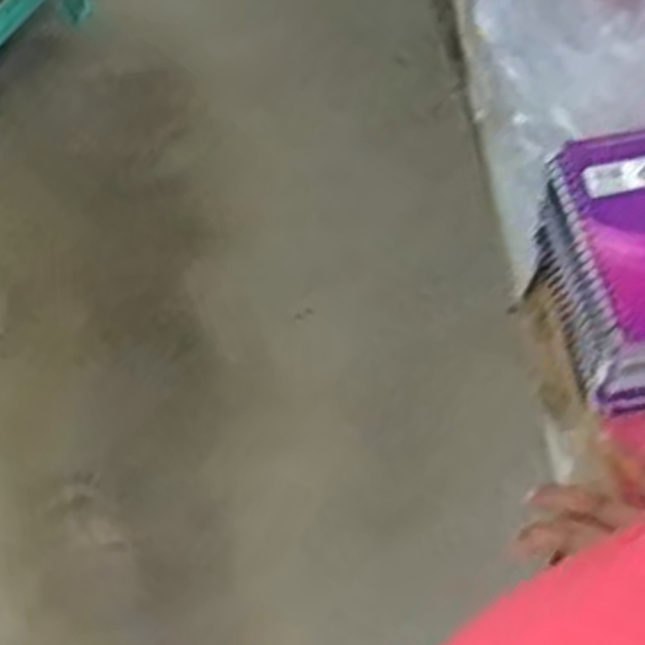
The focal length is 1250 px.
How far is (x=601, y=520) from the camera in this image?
0.768 meters

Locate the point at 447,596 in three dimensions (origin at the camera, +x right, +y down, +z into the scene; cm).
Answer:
(13.0, 28.5, 134.2)

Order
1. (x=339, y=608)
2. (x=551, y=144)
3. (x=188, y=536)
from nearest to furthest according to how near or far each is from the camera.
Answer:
(x=551, y=144) < (x=339, y=608) < (x=188, y=536)

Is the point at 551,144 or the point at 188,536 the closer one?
the point at 551,144

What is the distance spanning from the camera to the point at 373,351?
64.69 inches

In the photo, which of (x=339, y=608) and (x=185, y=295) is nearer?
(x=339, y=608)

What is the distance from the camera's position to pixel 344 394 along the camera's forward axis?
1.645 metres

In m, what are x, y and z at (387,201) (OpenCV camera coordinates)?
(0.096, -0.182, 1.857)

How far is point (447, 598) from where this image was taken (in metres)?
1.339

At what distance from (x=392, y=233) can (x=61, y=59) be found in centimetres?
52.5

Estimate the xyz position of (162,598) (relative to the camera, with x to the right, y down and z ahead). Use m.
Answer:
(-0.178, 0.303, 1.404)

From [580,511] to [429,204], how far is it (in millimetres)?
936

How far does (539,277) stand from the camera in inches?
32.99

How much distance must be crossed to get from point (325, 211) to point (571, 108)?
0.920 m

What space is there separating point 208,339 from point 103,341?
138 mm

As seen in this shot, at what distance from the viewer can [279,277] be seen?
166.8 centimetres

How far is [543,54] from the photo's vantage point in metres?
0.778

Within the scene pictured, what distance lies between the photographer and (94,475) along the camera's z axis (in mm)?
1598

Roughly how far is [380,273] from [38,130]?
1.673 ft

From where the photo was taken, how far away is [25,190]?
1.668m

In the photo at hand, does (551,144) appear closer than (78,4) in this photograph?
Yes

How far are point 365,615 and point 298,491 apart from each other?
0.859 feet

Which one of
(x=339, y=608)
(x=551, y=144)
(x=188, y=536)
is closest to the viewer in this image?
(x=551, y=144)
